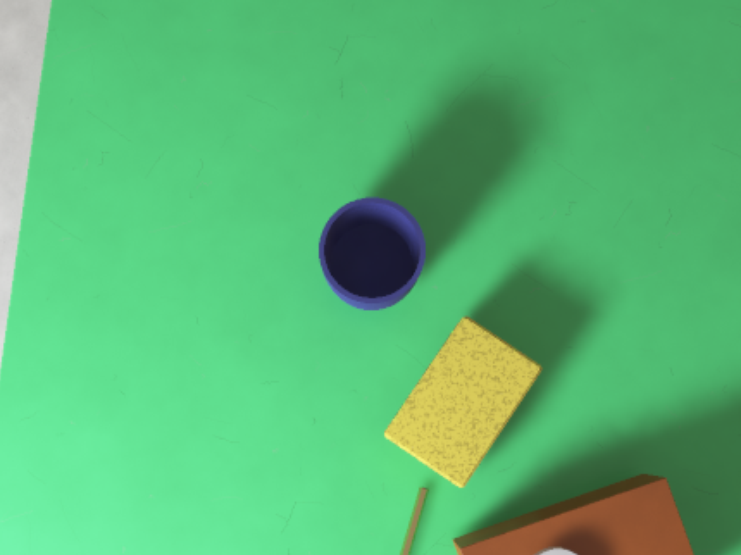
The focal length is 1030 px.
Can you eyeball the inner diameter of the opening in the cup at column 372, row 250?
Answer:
0.065 m
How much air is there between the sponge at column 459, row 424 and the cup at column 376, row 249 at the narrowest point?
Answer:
0.040 m
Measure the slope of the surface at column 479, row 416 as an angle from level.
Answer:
0°
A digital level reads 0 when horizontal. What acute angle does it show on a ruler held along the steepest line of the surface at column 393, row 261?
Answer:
0°
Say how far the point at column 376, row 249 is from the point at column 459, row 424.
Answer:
0.145 m
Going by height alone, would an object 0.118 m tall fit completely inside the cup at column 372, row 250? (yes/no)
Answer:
No
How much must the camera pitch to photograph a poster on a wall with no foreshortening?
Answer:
82°
